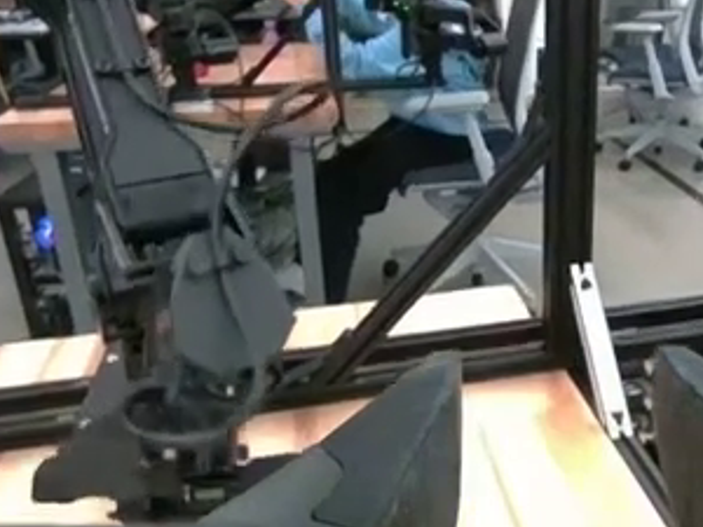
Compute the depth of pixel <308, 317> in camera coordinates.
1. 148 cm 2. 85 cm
2
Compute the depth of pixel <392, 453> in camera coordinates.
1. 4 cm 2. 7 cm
2
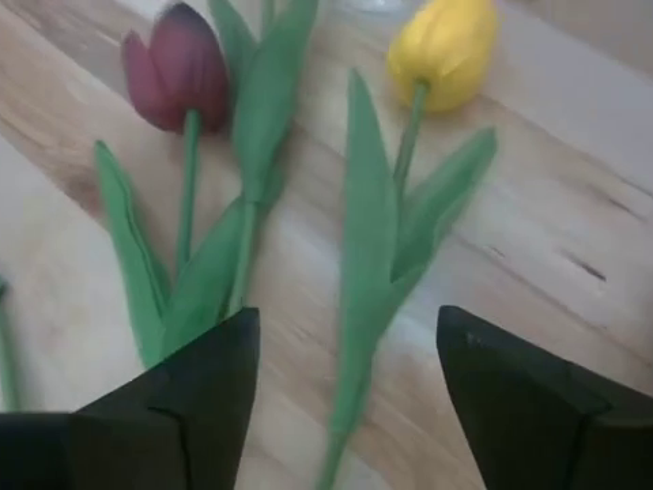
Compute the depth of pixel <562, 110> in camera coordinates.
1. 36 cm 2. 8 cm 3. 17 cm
3
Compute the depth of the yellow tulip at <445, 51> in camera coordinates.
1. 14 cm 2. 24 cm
1
